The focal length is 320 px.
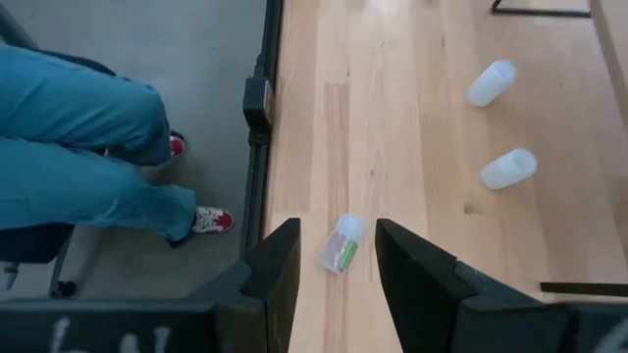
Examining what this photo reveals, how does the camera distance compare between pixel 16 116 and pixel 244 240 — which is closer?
pixel 244 240

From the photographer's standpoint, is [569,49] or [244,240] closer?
[244,240]

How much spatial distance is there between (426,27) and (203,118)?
1043 mm

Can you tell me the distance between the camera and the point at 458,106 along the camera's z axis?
431mm

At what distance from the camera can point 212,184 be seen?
1226 millimetres

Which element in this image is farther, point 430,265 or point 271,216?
point 271,216

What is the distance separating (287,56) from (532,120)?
1.131ft

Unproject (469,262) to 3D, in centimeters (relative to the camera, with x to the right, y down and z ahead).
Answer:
(18.1, 10.0, 36.9)

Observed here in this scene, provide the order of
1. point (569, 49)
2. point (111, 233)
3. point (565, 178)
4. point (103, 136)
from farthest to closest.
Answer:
1. point (111, 233)
2. point (103, 136)
3. point (569, 49)
4. point (565, 178)

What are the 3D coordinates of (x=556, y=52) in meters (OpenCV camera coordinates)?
(0.356, -0.181, 0.462)

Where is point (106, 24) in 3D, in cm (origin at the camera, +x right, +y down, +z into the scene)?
(-94.2, -69.5, 144.1)

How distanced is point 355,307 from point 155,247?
99.9 cm

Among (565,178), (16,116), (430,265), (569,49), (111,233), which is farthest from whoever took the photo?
(111,233)

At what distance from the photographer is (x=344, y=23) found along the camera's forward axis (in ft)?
1.54

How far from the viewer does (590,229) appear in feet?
1.26

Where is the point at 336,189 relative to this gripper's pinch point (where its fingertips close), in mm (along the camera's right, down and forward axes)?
(17, -2, 282)

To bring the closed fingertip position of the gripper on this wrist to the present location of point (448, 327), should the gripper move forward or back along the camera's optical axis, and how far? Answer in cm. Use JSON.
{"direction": "back", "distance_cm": 4.5}

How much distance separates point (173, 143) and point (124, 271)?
1.578 ft

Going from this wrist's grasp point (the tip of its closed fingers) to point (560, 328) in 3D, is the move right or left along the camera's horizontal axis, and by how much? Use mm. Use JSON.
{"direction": "right", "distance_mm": 20}

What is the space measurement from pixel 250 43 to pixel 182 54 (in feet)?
1.00

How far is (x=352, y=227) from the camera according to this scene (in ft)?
1.14

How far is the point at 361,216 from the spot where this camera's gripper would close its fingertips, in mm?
279

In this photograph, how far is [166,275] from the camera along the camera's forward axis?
110.7cm

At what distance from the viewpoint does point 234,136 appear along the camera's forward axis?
128.6 cm

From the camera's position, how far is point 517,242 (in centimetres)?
37.7

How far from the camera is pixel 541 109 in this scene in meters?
0.43

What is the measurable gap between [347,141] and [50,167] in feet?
1.76
